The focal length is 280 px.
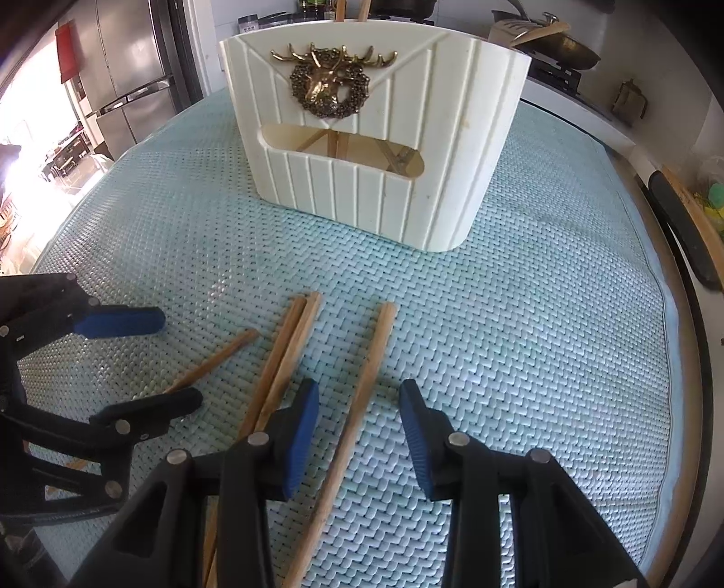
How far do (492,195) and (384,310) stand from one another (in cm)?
14.7

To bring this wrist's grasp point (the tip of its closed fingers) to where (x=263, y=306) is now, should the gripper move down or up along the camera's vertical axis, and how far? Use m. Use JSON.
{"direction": "up", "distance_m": 0.040}

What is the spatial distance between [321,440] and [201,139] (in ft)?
1.150

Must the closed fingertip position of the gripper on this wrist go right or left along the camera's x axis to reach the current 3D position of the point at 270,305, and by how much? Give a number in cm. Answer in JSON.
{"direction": "left", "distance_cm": 4.8}

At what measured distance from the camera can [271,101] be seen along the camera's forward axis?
106mm

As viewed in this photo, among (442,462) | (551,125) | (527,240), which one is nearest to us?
(442,462)

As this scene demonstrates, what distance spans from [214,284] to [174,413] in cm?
8.1

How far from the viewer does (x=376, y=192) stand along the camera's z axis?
0.137 meters

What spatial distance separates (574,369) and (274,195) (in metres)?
0.224

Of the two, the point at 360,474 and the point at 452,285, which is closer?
the point at 360,474

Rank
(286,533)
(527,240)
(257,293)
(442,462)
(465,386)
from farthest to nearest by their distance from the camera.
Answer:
1. (527,240)
2. (257,293)
3. (465,386)
4. (286,533)
5. (442,462)

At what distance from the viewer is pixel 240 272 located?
156 mm

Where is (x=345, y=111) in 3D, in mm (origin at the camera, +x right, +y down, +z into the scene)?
(-6, -89, 99)

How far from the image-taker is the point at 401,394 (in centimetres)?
11.7

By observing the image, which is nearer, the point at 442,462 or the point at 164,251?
the point at 442,462

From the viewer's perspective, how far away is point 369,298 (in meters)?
0.148

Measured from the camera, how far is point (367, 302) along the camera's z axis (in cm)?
14.6

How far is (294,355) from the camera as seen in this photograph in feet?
0.408

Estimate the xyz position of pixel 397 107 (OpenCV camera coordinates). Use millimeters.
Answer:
(16, -84, 90)

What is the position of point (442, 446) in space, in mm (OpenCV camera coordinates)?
(26, 41, 76)

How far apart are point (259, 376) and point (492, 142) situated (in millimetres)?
153

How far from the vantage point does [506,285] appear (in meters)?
0.153

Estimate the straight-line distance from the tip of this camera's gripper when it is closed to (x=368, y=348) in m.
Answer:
0.020

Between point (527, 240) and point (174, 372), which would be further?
point (527, 240)

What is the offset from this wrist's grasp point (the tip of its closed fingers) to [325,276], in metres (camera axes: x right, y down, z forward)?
(-0.019, -0.057, 0.024)

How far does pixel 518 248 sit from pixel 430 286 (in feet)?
0.263

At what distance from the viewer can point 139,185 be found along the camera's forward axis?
218mm
